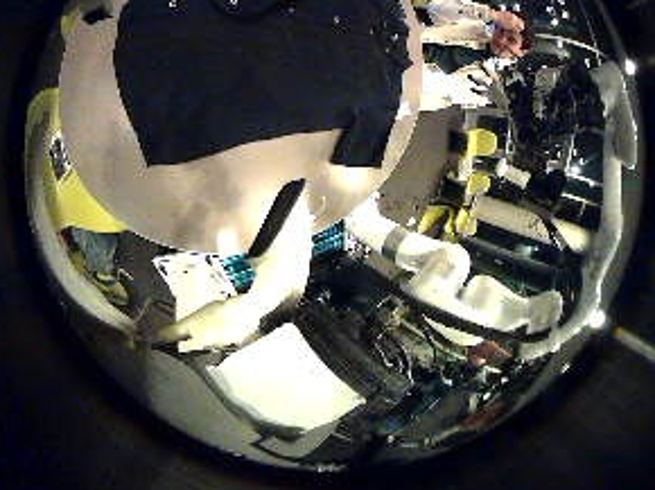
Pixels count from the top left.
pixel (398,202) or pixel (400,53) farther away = pixel (398,202)
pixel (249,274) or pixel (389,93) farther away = pixel (249,274)
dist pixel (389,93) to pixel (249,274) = 54.2 centimeters
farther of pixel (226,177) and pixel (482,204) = pixel (482,204)
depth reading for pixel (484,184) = 227.6 centimeters
